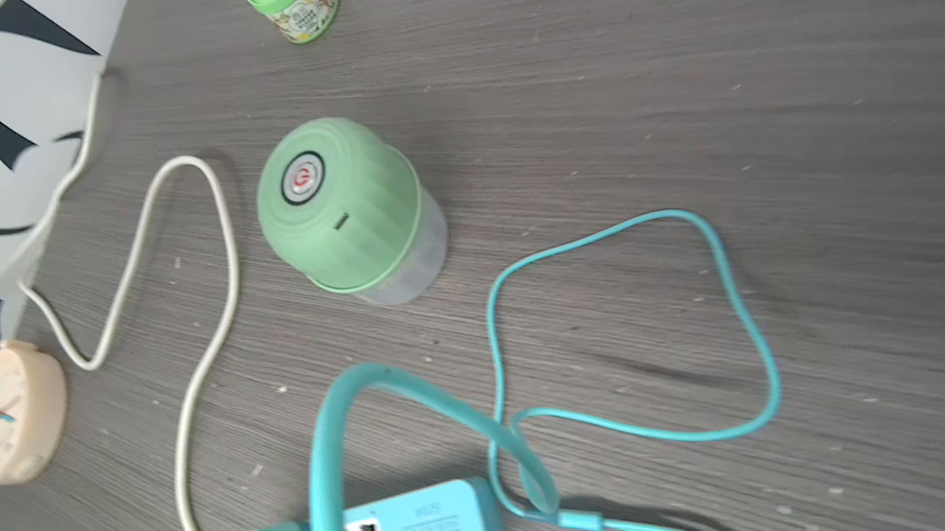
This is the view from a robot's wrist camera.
Give an estimate of the distance between the clock at (12, 407) and the blue power strip at (437, 525).
Answer: approximately 18.0 inches
Check whether the green-lidded jar at (350, 215) measures more than 7.5 inches from side to side. Write 1 for yes and 0 for no.
Answer: 0
What's the distance to the blue power strip from the camera position?
Answer: approximately 11.0 inches
